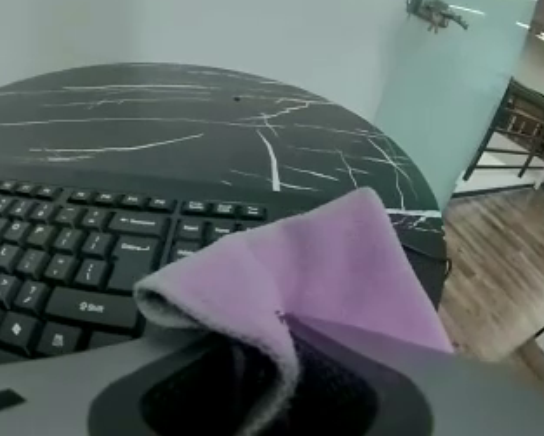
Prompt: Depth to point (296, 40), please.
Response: 66.5 cm.

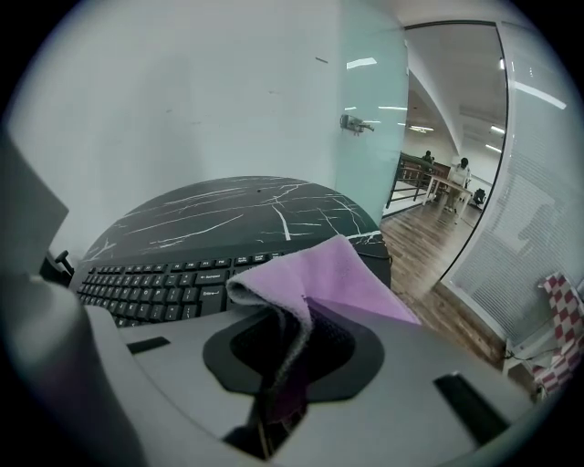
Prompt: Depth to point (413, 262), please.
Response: 115.1 cm.

